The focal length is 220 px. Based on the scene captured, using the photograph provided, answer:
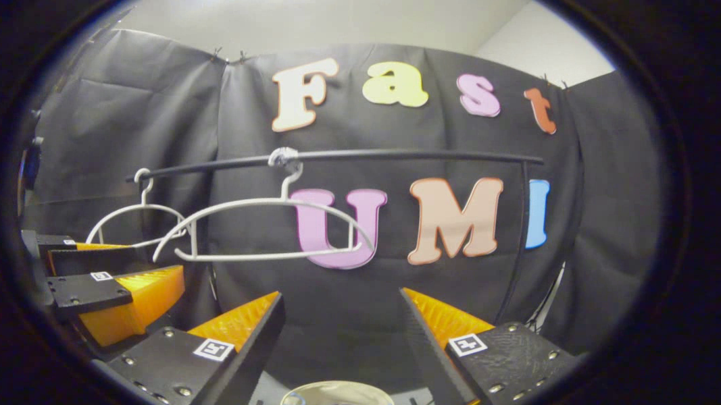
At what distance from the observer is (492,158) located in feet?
1.127

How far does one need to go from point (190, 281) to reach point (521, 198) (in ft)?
3.996

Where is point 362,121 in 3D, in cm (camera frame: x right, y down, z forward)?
(1.2, -31.0, 68.3)

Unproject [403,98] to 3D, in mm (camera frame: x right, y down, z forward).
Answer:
(163, -426, 686)

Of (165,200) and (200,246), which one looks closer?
(165,200)

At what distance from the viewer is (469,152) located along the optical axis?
0.339 m

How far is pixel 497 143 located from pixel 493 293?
63.1 centimetres

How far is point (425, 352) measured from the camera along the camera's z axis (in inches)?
3.23

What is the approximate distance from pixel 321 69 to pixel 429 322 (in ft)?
3.001

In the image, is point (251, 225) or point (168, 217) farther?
point (251, 225)

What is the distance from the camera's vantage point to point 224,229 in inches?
25.18

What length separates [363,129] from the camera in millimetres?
681

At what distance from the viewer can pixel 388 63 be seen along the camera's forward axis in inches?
27.41

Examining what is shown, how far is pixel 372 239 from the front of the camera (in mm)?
660

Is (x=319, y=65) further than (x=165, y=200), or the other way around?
(x=319, y=65)

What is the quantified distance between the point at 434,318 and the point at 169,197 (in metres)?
0.717

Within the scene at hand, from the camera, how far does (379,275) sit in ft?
2.163

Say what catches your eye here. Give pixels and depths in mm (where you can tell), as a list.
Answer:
- thin upright post (526, 209)
- hamper (337, 385)
- black rod (411, 155): 340 mm
